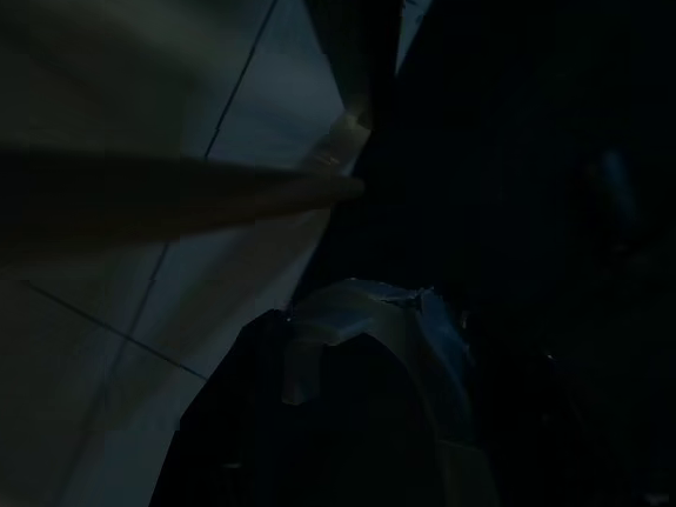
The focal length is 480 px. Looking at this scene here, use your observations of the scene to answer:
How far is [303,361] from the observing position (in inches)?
4.48

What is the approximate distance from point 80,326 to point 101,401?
136 mm

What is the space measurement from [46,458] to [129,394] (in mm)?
207

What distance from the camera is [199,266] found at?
0.752m

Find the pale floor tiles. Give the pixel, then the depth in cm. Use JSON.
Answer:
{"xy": [95, 367], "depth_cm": 81.2}

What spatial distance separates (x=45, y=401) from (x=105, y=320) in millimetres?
196

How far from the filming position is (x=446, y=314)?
0.331 ft

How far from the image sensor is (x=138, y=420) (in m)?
0.807

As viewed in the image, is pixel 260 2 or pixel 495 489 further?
pixel 260 2

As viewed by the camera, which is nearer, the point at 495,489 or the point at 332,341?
the point at 495,489

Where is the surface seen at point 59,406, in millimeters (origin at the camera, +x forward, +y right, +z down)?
(826, -491, 269)

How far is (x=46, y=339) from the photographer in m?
0.822

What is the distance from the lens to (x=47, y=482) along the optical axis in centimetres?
83.8

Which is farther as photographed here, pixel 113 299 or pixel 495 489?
pixel 113 299

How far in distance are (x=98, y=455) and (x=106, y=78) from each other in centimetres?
65.6

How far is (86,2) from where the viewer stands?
0.821 meters

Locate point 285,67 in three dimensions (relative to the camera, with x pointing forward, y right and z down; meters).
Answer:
(0.704, -0.078, -0.274)

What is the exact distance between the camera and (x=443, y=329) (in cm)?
9.8
